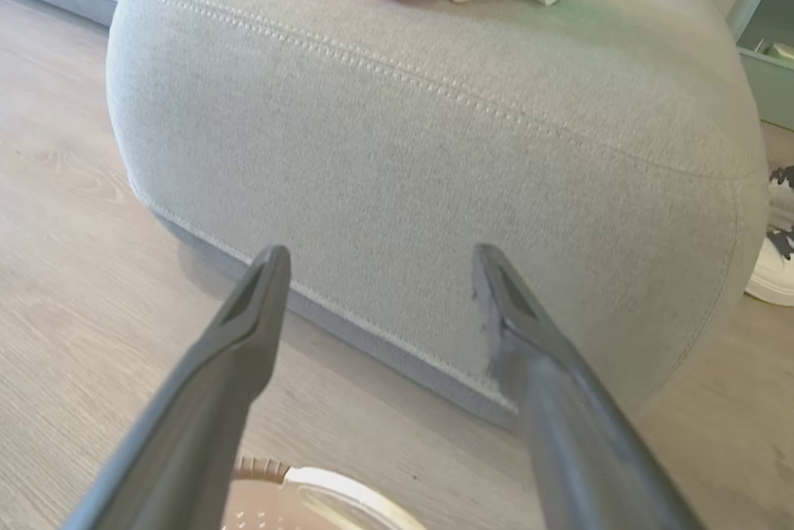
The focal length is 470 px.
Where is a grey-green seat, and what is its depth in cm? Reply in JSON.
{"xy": [453, 121], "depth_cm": 29.7}
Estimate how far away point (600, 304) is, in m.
0.292
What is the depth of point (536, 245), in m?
0.293
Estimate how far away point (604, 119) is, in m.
0.279
